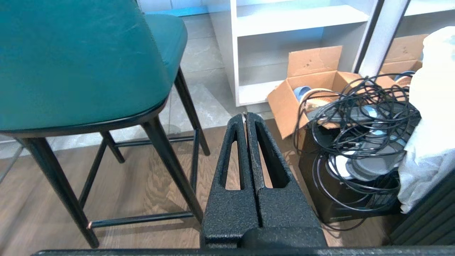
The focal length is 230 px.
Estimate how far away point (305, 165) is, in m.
0.87
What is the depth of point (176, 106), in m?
1.30
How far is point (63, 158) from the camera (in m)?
1.08
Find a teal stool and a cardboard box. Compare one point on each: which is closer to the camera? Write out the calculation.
Teal stool: pixel (90, 56), depth ~ 31.2 cm
Cardboard box: pixel (313, 73), depth ~ 106.2 cm
Depths: 31.2 < 106.2
Closer to the camera: teal stool
